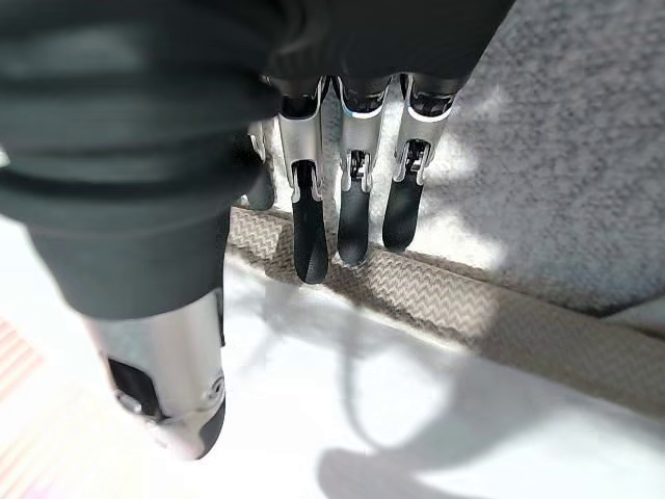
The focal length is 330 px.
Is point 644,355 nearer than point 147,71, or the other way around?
point 147,71

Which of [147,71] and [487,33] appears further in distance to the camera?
[487,33]

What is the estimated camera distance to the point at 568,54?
0.093 metres

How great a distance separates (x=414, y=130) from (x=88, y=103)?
91 millimetres

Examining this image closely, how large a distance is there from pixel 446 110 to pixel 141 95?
8.6cm

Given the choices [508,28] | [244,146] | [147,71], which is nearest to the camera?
[147,71]

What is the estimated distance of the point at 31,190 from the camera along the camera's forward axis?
0.048 metres

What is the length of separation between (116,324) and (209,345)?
1.9 centimetres

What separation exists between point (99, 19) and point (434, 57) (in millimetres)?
59

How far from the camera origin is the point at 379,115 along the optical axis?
4.31 inches

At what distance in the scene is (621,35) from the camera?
8.5cm

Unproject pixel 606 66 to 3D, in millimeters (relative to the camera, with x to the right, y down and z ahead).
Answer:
(80, -55, 90)

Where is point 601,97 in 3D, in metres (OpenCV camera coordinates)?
(0.084, -0.050, 0.096)

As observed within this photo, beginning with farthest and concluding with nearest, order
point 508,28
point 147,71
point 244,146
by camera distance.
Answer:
point 508,28, point 244,146, point 147,71

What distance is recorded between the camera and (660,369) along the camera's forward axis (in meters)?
0.121

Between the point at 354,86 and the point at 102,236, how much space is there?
0.261 feet

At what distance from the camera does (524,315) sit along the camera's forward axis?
0.142m

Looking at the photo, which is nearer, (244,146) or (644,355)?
(244,146)

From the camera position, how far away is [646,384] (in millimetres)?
123

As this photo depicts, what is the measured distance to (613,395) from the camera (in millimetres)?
129

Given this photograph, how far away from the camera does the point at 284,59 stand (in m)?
0.061

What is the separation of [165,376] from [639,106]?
147 millimetres

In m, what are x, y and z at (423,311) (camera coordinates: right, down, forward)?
(0.051, 0.022, 0.157)
